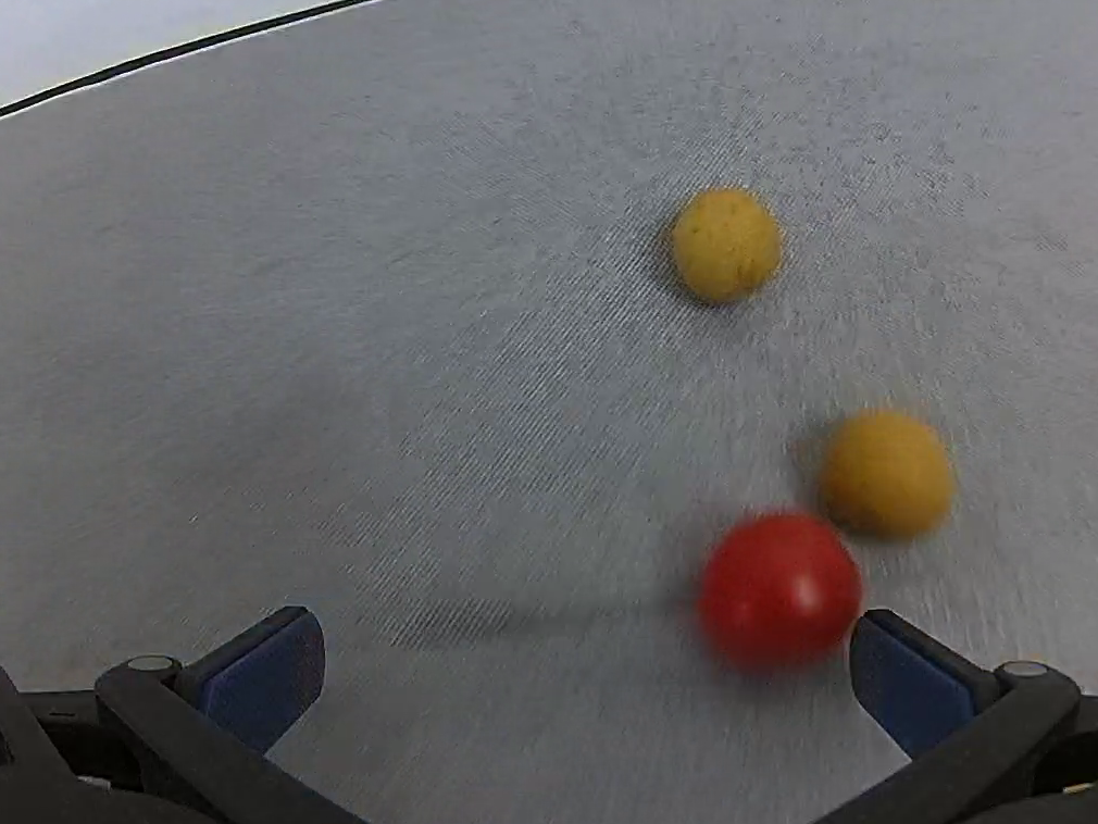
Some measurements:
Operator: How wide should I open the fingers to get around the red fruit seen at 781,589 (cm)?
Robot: 3.1cm
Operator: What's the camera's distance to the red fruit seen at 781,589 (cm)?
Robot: 14.3cm
